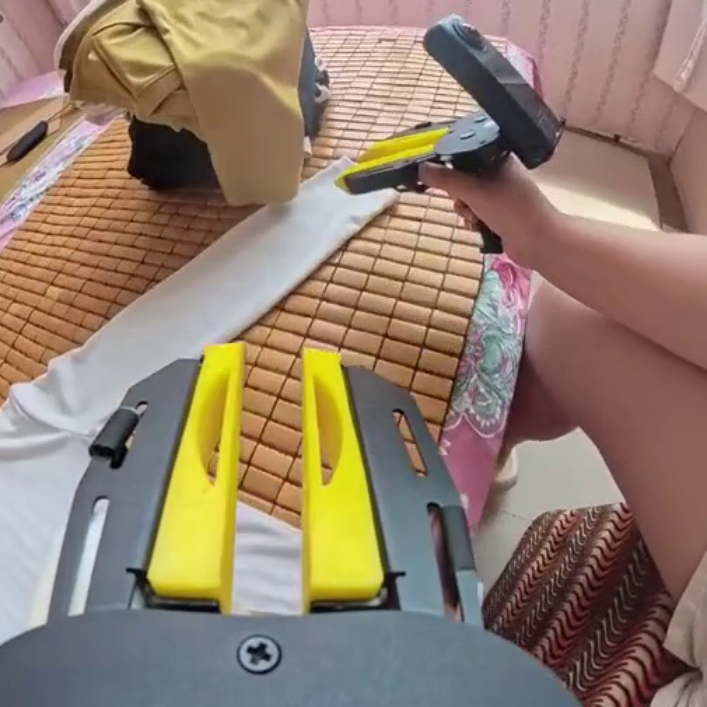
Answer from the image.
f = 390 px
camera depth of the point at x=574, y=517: 0.652 meters
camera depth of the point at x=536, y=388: 0.476 meters
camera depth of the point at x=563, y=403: 0.438 meters
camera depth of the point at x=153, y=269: 0.537 meters
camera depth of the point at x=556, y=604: 0.499 meters
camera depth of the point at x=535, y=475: 0.952 meters
